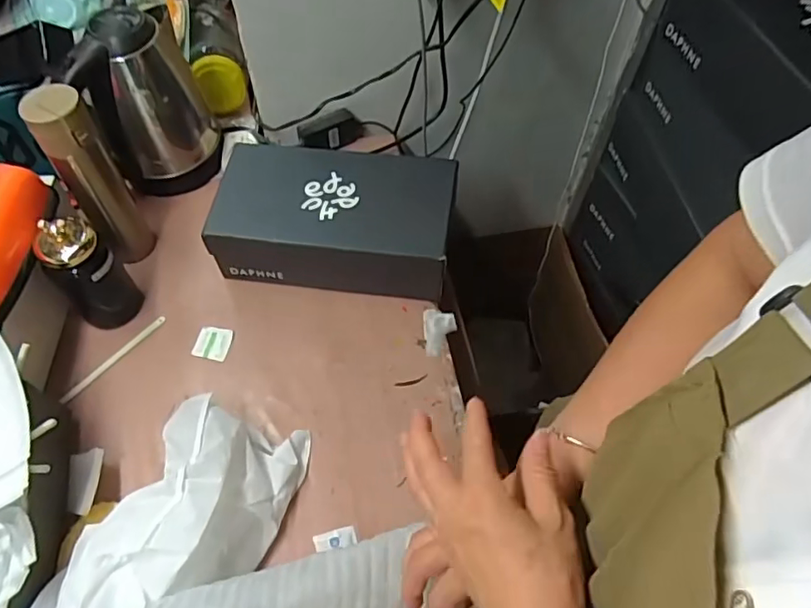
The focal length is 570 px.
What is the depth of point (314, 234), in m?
0.683
